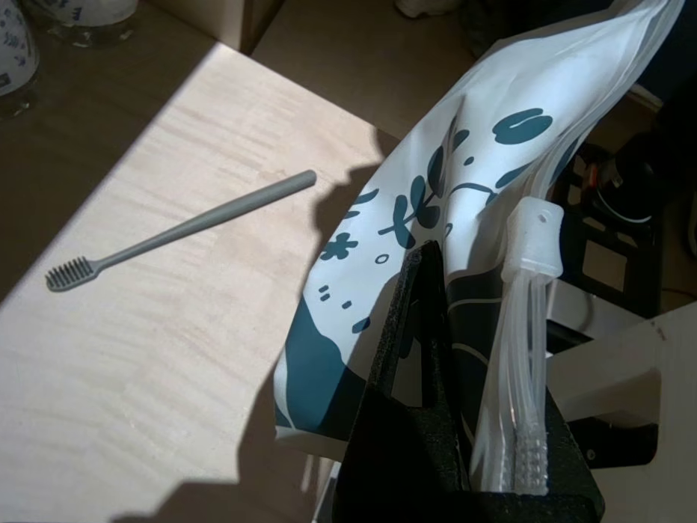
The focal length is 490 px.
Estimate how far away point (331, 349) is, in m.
0.120
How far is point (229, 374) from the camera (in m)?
0.292
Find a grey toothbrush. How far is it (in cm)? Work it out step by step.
Location: (181, 229)
Edge pixels: (46, 285), (313, 171)
Size in pixels = sqrt((313 - 46)^2 + (285 - 171)^2) = 290 px
Actual size: about 17.8 cm
Distance from the camera = focal length * actual size / size in pixels = 490 * 17.8 / 290 = 30.1 cm
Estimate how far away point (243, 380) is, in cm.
29.4
